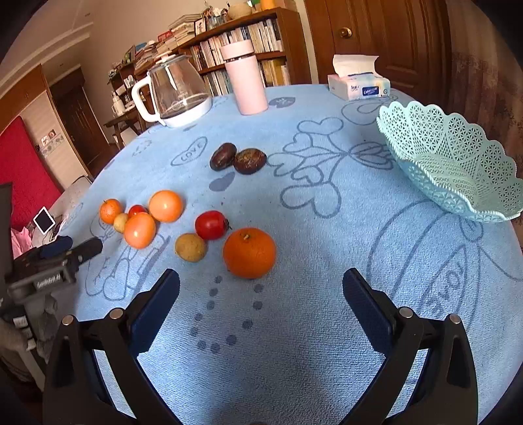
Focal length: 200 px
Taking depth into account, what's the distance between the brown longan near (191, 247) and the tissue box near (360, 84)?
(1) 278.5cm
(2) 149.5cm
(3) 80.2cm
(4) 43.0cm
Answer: 4
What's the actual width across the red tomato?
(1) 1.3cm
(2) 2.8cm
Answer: 2
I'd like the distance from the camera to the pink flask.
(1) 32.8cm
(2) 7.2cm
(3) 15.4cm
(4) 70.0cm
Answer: 1
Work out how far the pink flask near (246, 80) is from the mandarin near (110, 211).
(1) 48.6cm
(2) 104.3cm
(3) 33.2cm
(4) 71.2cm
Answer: 3
